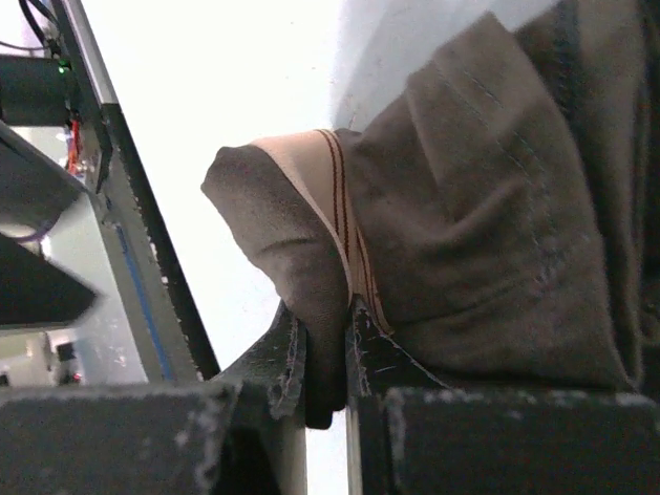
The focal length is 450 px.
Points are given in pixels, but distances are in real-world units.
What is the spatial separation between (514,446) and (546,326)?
2.63 inches

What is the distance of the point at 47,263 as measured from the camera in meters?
0.14

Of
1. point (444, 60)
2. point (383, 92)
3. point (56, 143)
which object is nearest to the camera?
point (444, 60)

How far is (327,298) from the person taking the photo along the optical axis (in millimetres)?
114

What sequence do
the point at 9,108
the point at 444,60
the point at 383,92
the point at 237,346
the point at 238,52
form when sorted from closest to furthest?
the point at 444,60 → the point at 383,92 → the point at 238,52 → the point at 237,346 → the point at 9,108

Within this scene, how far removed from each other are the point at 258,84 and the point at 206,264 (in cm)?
12.1

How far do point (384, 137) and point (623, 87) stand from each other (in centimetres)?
6.0

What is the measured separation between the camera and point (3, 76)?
1.256ft

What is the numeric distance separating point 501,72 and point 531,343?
5.7cm

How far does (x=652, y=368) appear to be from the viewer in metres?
0.09

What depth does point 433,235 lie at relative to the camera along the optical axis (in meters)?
0.11

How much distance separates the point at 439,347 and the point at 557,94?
2.47 inches

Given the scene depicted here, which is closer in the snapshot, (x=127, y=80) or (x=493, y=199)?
(x=493, y=199)

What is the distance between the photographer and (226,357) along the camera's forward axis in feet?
0.89

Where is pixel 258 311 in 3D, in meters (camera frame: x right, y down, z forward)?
(-0.036, 0.033, 0.231)

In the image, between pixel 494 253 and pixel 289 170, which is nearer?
pixel 494 253

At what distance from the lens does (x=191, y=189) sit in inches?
10.74

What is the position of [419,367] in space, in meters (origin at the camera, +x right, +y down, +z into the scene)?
(0.017, 0.023, 0.085)

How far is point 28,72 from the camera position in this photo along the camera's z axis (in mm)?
394

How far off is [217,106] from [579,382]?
0.668 ft

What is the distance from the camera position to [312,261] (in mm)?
116

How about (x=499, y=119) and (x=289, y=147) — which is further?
(x=289, y=147)

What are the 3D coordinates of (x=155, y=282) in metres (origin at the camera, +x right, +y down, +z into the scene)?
(-0.135, 0.027, 0.350)
